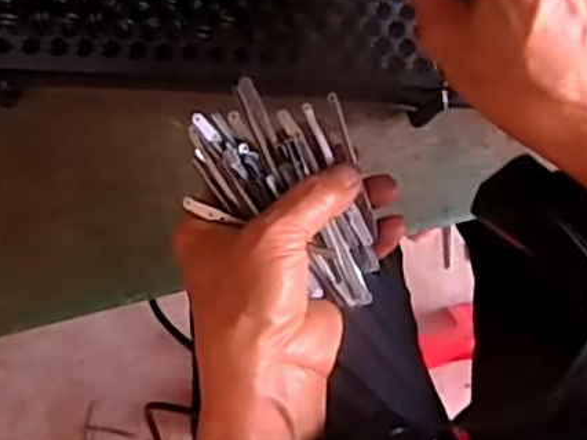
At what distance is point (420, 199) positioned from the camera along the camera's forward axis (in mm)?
437

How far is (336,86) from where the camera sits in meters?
0.37

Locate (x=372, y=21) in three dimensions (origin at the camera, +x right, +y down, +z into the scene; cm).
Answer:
(3.8, -9.4, 36.8)

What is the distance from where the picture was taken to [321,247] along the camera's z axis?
0.34 m

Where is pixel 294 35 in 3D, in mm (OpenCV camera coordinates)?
(1, -86, 364)

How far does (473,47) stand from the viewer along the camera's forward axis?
289 mm

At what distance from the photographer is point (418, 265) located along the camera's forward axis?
103.3 cm

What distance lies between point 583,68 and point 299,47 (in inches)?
5.31

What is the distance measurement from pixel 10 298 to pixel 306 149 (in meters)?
0.18

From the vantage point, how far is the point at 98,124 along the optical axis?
432 mm

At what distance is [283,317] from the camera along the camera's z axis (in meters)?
0.31

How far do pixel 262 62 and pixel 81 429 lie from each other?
75.2 cm

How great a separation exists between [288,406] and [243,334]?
0.04 m

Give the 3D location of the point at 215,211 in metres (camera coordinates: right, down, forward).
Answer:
(-0.032, -0.004, 0.339)

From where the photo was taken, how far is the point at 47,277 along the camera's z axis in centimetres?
42.5

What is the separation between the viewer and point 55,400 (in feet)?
3.28
